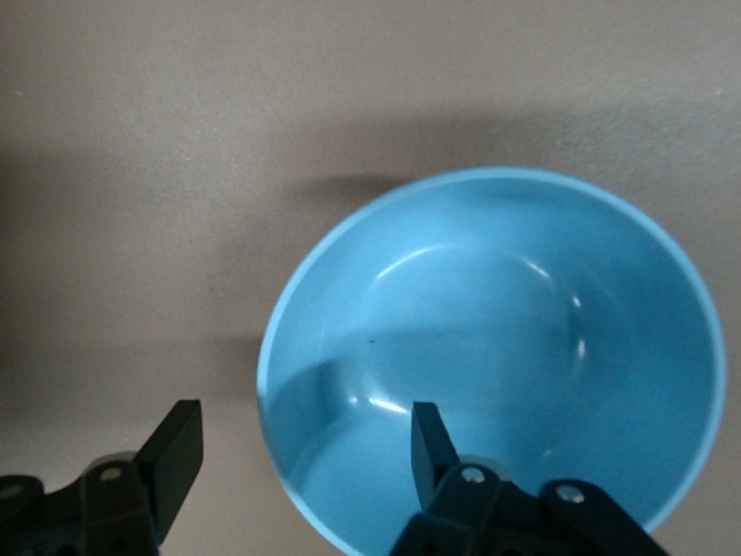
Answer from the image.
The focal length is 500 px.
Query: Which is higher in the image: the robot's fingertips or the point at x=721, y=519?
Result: The robot's fingertips are higher in the image.
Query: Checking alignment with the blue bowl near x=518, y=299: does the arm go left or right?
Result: Going by the photo, right.
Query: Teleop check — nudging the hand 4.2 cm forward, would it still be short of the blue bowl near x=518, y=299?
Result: no
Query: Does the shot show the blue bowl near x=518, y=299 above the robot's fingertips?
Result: Yes.
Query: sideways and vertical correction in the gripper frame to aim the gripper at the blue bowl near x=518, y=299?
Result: Move the gripper 7.9 cm right and 4.3 cm up.
